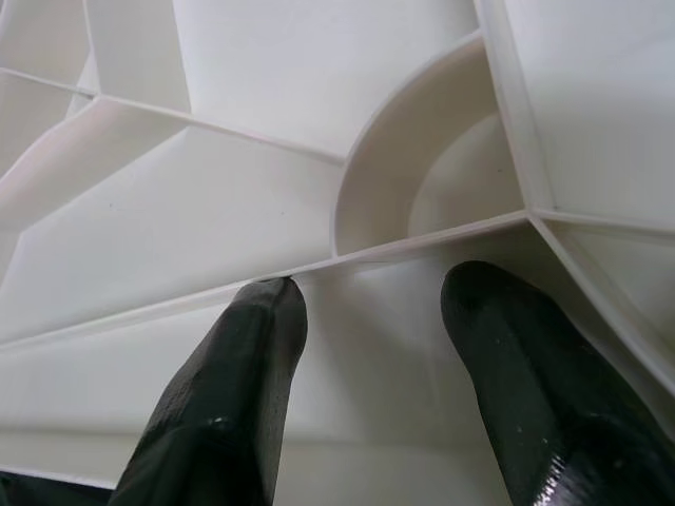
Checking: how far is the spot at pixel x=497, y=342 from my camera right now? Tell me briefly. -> 7 cm.
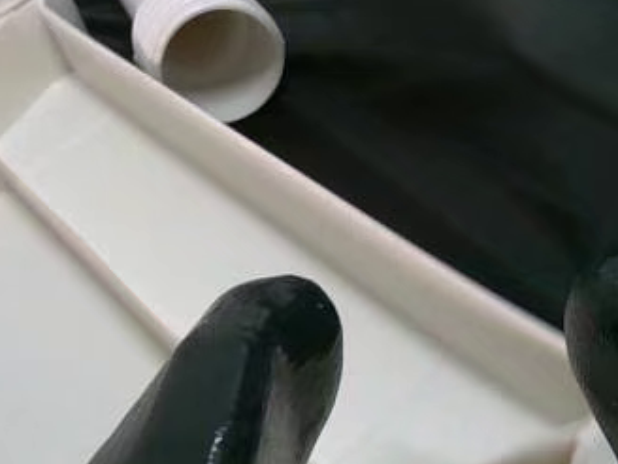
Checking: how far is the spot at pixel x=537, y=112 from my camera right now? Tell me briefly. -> 26 cm.
